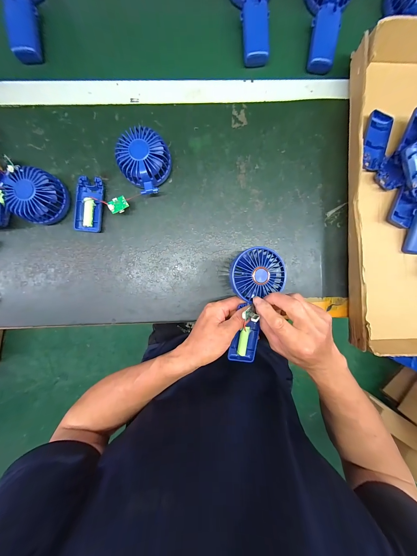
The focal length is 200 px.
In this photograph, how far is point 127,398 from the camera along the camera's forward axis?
306 millimetres

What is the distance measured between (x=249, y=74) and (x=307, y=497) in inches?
26.79

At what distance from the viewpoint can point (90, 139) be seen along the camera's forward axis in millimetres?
356

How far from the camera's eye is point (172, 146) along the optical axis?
0.359 metres

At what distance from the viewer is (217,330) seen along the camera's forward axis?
0.916 feet

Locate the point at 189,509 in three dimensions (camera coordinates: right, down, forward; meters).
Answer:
(-0.017, 0.210, 0.179)

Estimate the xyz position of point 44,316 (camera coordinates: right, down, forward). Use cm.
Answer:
(-29.9, 7.1, 36.0)

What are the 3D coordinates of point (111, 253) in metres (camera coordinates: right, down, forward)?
(-0.176, -0.044, 0.359)

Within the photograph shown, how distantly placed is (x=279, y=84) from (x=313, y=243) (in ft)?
0.988

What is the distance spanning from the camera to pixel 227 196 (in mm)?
363

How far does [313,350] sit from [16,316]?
494mm

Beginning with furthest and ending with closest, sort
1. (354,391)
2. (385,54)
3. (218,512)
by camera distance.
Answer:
1. (385,54)
2. (354,391)
3. (218,512)

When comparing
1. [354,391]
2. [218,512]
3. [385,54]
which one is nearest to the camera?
[218,512]

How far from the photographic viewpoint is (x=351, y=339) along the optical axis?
0.359 meters

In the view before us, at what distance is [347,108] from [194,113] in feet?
0.905

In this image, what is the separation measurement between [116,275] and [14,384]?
4.075ft

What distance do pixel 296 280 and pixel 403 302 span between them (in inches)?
9.03

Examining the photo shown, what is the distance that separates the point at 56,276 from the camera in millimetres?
360

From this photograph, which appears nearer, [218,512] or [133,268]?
[218,512]

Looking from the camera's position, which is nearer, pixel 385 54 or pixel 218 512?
pixel 218 512

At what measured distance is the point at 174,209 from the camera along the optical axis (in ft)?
1.185

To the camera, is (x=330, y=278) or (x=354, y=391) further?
(x=330, y=278)

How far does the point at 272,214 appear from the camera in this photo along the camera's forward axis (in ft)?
1.190
